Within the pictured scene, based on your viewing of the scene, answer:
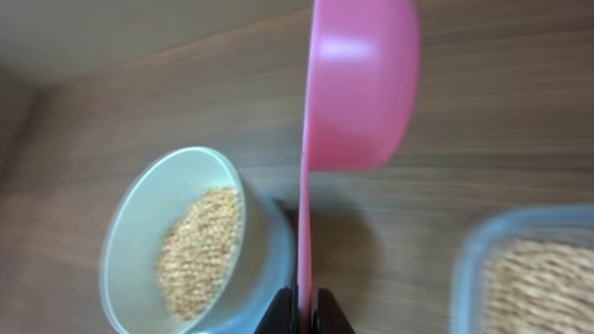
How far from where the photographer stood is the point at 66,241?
0.616 metres

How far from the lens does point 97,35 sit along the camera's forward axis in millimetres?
680

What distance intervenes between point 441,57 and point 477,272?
225 mm

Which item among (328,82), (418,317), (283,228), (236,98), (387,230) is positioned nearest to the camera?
(328,82)

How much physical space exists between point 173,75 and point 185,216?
1.025ft

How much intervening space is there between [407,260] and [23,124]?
3.160 feet

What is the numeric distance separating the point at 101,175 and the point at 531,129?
604 millimetres

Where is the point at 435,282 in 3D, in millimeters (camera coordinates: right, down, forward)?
(108, 89, 297)

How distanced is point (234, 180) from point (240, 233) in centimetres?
4.4

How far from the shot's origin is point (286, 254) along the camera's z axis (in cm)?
35.9

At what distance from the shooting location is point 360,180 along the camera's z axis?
0.367 m

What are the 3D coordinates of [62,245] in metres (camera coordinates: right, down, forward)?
(-0.371, 0.124, 0.618)

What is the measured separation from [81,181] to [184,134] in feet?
0.799

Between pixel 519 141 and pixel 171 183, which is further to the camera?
pixel 171 183

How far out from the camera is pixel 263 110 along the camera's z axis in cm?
48.1

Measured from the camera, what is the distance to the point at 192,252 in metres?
0.370

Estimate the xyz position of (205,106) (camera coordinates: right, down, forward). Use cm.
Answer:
(-12.9, -8.5, 54.9)

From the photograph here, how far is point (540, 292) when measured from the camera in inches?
8.82

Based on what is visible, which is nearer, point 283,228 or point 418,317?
point 418,317

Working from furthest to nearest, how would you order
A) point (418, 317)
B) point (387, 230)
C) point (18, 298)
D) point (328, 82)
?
1. point (18, 298)
2. point (387, 230)
3. point (418, 317)
4. point (328, 82)

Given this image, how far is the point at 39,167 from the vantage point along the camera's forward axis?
2.554ft

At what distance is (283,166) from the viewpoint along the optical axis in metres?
0.428
